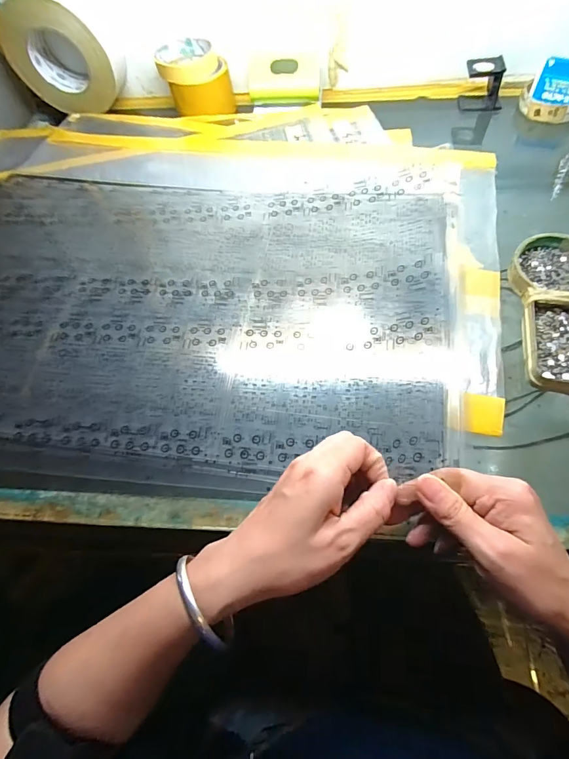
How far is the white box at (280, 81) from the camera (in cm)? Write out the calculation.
Edge pixels: (248, 78), (320, 78)
True span ≈ 10.2 cm
Apparent span = 320 − 248 = 72 px
Focal length ≈ 390 px
Depth = focal length × true span ÷ apparent span = 390 × 10.2 ÷ 72 = 55.2 cm
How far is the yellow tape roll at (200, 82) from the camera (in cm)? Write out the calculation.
Edge pixels: (157, 70), (229, 71)
True span ≈ 10.3 cm
Apparent span = √((229 − 157)² + (71 − 70)²) = 72 px
Depth = focal length × true span ÷ apparent span = 390 × 10.3 ÷ 72 = 55.8 cm
